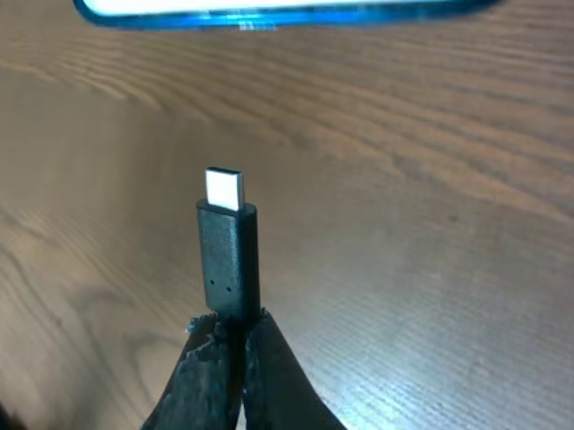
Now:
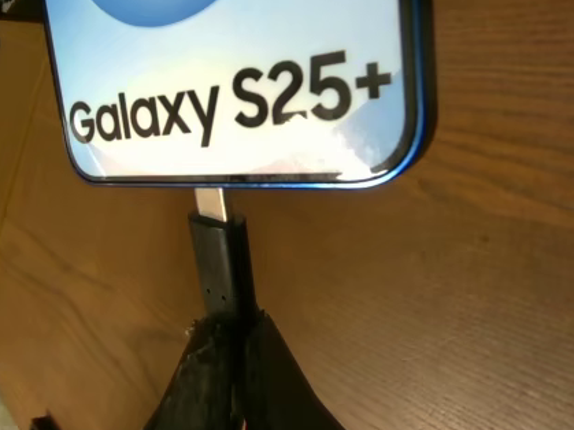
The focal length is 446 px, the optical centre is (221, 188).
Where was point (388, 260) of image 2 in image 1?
[354, 234]
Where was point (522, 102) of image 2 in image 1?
[506, 85]
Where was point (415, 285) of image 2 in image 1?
[379, 260]
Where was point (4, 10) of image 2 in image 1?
moved
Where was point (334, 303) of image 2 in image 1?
[295, 273]
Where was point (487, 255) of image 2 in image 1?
[454, 235]
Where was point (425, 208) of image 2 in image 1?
[397, 184]
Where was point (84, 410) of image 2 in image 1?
[18, 369]
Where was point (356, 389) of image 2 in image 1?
[309, 360]
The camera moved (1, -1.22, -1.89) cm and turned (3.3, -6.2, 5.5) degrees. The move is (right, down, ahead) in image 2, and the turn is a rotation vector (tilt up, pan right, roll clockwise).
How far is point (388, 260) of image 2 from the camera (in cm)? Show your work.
Match in image 1: (354, 234)
Lens distortion: small
Corrected for the turn = (354, 234) rotated by (-3.3, 6.2, -5.5) degrees = (415, 247)
Parallax in x = 415 - 388 = 27 px
Pixels from centre = 415 - 221 = 194 px
Depth = (focal length · move right - pixels from centre · move ahead) / parallax = (446 · 1 - 194 · (-1.89)) / 27 = (446 - (-366.66)) / 27 = 812.66 / 27 = 30.1 cm
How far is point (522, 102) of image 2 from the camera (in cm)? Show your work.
Match in image 1: (506, 85)
Lens distortion: small
Corrected for the turn = (506, 85) rotated by (-3.3, 6.2, -5.5) degrees = (563, 74)
Parallax in x = 563 - 522 = 41 px
Pixels from centre = 563 - 221 = 342 px
Depth = (focal length · move right - pixels from centre · move ahead) / parallax = (446 · 1 - 342 · (-1.89)) / 41 = (446 - (-646.38)) / 41 = 1092.38 / 41 = 26.6 cm
